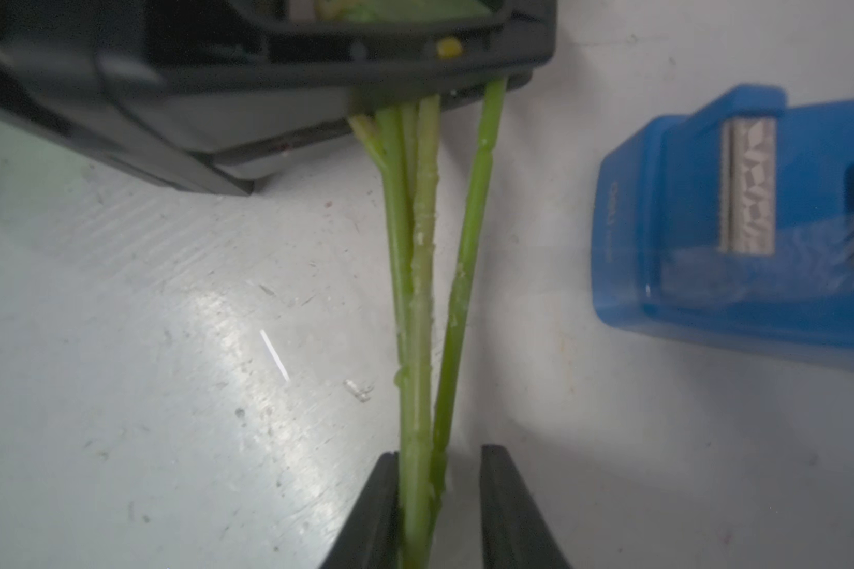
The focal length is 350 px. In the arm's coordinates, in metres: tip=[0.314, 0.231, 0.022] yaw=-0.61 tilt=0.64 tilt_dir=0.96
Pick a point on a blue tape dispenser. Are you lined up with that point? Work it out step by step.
Blue tape dispenser: pixel (704, 227)
Where the gripper would land if lowered vertically: (421, 465)
Offset right in the picture: about 0.060 m
Offset up in the picture: about 0.054 m
Picture right, in the arm's axes = (cos(yaw), sin(yaw)) = (cos(-0.61), sin(-0.61)) = (0.820, -0.573)
Picture up, in the arm's axes = (-sin(yaw), cos(yaw)) = (0.573, 0.820)
Move = offset right * picture right + offset up * picture up = 0.060 * (0.820, -0.573) + 0.054 * (0.573, 0.820) = (0.080, 0.010) m
New position = tip + move = (0.314, 0.231) + (0.080, 0.010) = (0.394, 0.241) m
Distance to move = sqrt(0.080^2 + 0.010^2) = 0.081 m
Lined up (within 0.02 m)? 0.081 >= 0.02, so no
